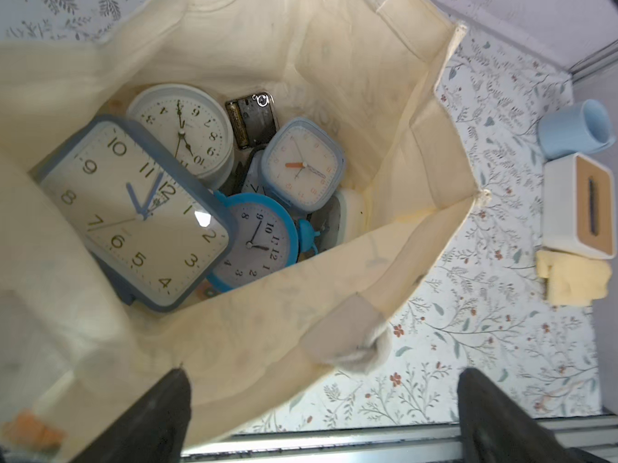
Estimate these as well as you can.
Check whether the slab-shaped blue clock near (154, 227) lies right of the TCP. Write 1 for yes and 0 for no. 0
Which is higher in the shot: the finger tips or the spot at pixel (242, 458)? In the shot, the finger tips appear higher than the spot at pixel (242, 458).
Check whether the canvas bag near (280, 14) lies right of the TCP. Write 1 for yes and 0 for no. 0
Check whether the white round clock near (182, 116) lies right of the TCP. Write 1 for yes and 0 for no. 0
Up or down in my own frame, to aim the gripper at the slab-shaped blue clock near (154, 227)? Shift down.
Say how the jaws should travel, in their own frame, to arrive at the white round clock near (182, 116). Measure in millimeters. Move the gripper 141 millimeters left, 29 millimeters up and 244 millimeters forward.
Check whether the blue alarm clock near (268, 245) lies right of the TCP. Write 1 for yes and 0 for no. 0
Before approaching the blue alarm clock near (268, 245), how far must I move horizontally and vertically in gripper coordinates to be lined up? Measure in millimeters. In the gripper's frame, pointing the fingers straight at the blue alarm clock near (268, 245) calls for a shift of 64 millimeters left and 92 millimeters down.
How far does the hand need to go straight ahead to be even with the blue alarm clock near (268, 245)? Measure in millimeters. 214 millimeters or so.
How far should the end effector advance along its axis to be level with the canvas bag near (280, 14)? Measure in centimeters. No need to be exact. About 26 centimeters along the axis.
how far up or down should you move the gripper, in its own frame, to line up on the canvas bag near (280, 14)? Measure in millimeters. The up/down move of the end effector in its own frame that lines it up with the canvas bag near (280, 14) is 110 millimeters up.
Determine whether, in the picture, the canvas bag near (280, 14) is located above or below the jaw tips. In the picture, the canvas bag near (280, 14) is above the jaw tips.
